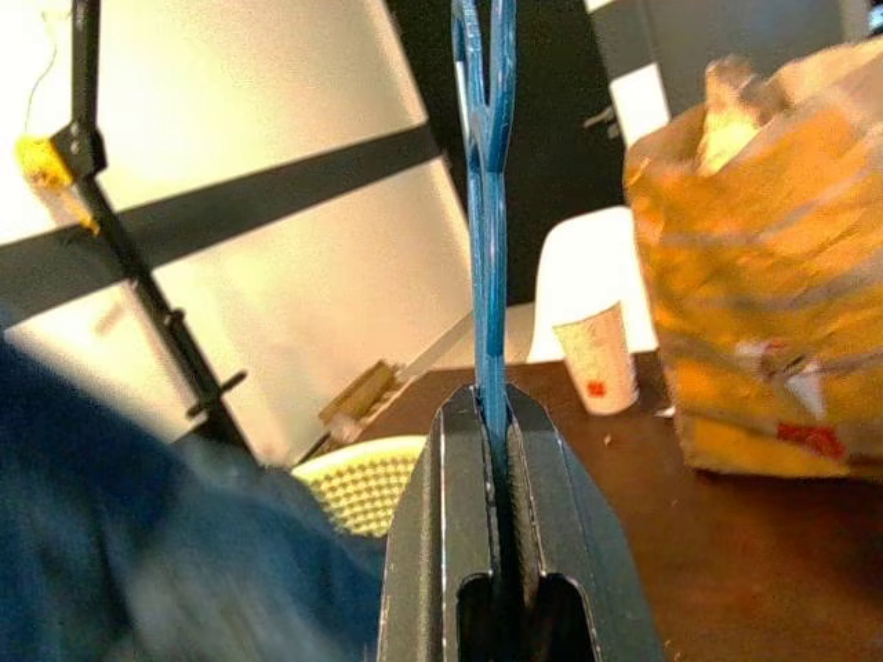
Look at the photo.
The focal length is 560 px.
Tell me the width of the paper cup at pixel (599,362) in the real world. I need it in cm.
6.3 centimetres wide.
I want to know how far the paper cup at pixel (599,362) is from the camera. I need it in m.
Somewhere near 0.575 metres.
